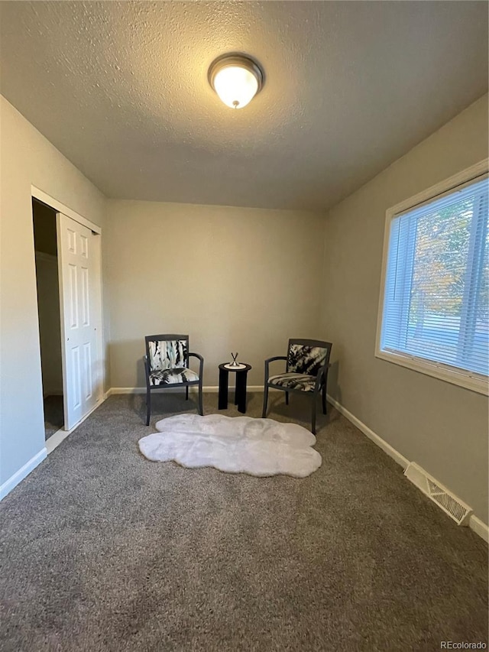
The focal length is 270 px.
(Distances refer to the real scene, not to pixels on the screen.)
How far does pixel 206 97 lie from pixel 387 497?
2.87 metres

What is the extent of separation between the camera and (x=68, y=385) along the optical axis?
103 inches

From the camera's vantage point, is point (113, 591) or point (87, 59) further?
point (87, 59)

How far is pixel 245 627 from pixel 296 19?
2.62m

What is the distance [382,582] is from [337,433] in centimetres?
148

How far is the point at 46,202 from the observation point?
220cm

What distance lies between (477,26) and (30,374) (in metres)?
3.27

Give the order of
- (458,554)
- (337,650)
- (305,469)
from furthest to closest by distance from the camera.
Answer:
(305,469)
(458,554)
(337,650)

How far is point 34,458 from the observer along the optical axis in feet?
6.75

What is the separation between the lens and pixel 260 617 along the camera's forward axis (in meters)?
1.13

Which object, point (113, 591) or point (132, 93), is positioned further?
point (132, 93)

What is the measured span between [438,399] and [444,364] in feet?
0.81

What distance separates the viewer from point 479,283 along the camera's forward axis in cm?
169

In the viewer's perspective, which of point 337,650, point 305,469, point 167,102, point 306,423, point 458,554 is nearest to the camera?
point 337,650

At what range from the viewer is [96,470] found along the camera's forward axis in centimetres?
207

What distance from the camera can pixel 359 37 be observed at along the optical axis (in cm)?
130

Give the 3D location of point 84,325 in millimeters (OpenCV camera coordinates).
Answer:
(-1736, -8, 2947)

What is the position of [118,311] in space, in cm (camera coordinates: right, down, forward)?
(-170, -20, 366)

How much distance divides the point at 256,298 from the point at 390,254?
6.13 feet

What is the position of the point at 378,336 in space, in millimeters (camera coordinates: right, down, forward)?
(1281, 102, 2598)

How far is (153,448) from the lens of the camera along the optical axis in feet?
7.72

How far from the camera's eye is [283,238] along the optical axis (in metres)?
3.86

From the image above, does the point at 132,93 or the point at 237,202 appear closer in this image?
the point at 132,93
